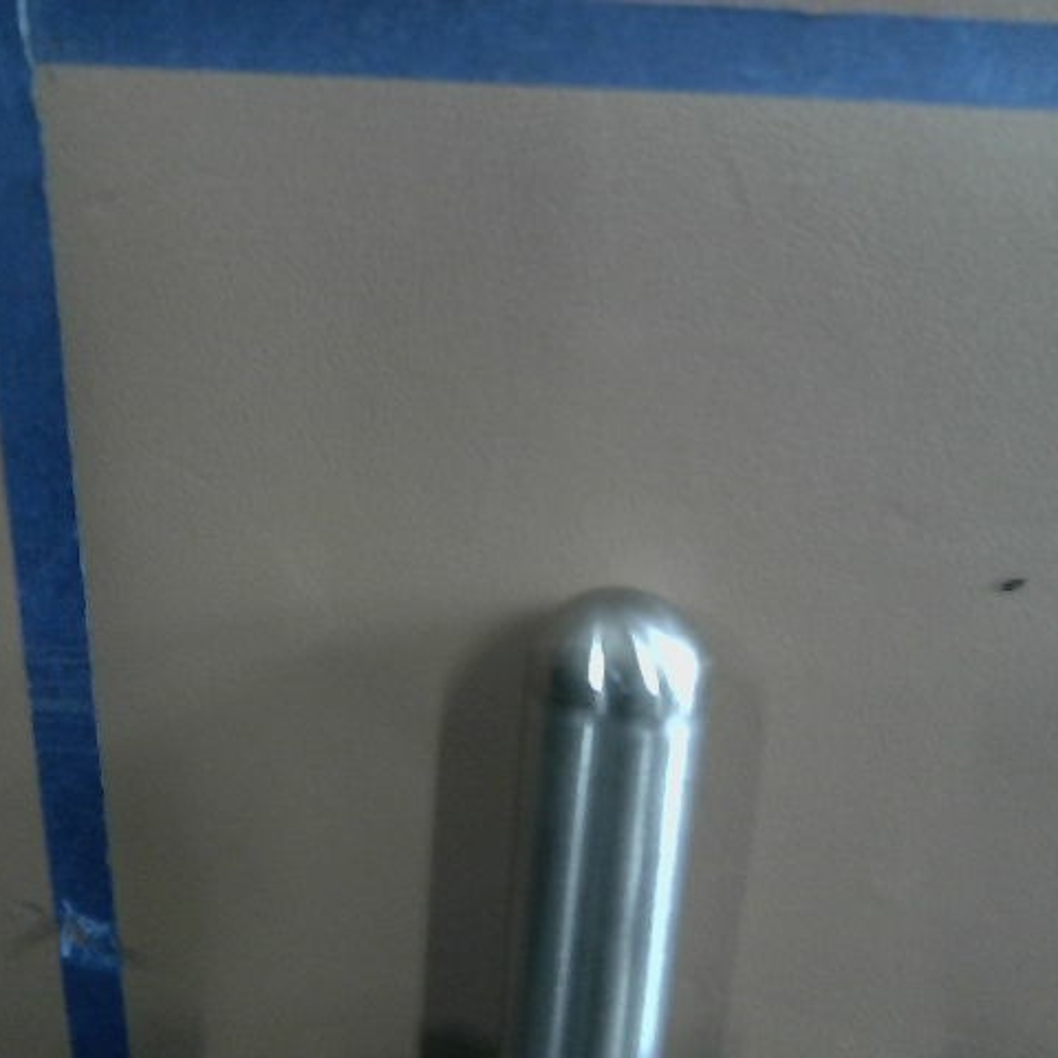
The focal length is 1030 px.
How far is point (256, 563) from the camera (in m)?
0.146
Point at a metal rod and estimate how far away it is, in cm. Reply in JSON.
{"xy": [618, 662], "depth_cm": 13.2}
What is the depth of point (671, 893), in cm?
14.7
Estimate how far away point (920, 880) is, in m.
0.160
